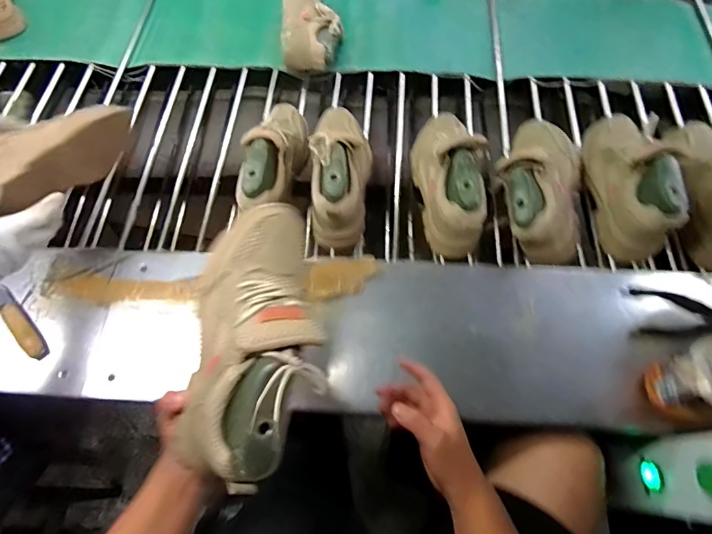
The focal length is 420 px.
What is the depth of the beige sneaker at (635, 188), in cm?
70.6
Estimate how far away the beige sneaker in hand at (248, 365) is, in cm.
43.3
